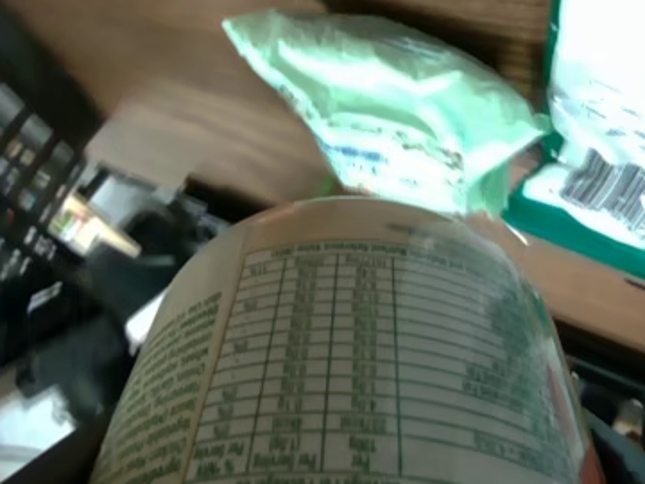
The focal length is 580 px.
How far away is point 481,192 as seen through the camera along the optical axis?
203mm

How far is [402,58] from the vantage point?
0.605ft

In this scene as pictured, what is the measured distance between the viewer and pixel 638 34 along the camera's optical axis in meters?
0.134

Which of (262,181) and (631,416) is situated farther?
(262,181)

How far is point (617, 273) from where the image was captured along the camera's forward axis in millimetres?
267

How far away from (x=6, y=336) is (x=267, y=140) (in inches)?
7.07

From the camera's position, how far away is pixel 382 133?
19.8cm

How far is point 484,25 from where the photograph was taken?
0.185 m

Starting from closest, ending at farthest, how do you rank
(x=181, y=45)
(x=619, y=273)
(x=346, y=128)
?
(x=346, y=128) < (x=619, y=273) < (x=181, y=45)

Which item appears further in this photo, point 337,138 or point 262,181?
point 262,181

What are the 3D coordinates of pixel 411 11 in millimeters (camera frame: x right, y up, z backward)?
(31, 80, -198)

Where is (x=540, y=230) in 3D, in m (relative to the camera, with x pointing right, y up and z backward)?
(0.087, 0.005, -0.229)

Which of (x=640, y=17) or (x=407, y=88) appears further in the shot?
(x=407, y=88)

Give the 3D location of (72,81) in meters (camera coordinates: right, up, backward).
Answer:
(-0.208, 0.134, -0.486)

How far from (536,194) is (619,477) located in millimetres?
160

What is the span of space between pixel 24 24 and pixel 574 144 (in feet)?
1.351

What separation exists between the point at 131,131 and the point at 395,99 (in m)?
0.389

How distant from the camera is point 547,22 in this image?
169 millimetres

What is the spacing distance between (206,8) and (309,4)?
69 millimetres

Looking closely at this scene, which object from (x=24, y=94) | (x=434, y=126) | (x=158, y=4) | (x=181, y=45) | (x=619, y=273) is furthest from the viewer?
(x=24, y=94)

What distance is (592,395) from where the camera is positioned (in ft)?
1.132

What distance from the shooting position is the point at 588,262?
10.76 inches

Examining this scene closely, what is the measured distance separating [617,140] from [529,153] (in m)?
0.040
